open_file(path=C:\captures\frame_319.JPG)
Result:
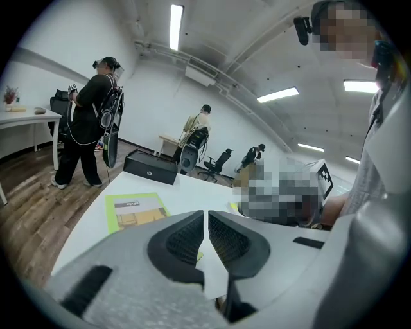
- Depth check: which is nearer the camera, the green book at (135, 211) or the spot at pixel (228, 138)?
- The green book at (135, 211).
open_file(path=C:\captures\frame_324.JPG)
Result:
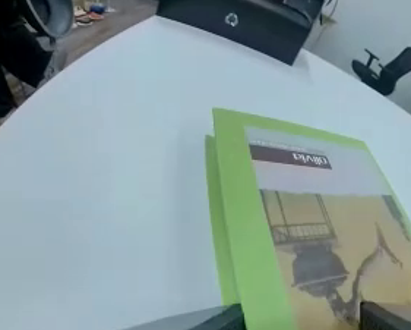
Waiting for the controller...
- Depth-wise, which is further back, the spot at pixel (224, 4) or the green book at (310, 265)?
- The spot at pixel (224, 4).
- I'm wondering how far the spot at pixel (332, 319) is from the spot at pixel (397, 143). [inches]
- Approx. 14.7in.
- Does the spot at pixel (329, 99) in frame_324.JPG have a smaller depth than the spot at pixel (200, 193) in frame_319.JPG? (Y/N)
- Y.
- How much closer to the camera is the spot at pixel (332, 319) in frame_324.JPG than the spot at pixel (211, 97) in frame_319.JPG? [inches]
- 119.4in.
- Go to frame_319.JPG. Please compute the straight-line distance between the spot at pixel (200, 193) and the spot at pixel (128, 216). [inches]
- Approx. 14.4in.
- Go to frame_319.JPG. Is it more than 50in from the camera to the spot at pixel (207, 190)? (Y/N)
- N.
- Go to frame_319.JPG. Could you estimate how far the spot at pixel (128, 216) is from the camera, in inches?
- Approx. 6.8in.
